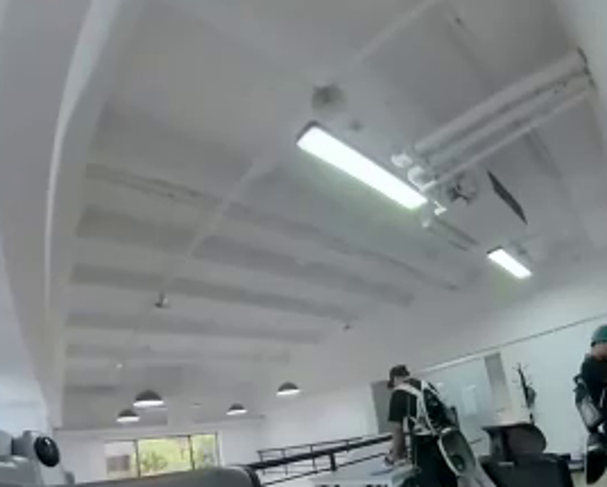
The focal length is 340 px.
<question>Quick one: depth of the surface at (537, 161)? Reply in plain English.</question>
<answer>Roughly 2.88 m from the viewpoint.</answer>
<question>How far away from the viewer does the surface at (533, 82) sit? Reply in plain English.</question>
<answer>Approximately 1.71 m.</answer>
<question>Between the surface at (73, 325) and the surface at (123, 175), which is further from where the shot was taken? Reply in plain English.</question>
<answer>The surface at (73, 325).</answer>
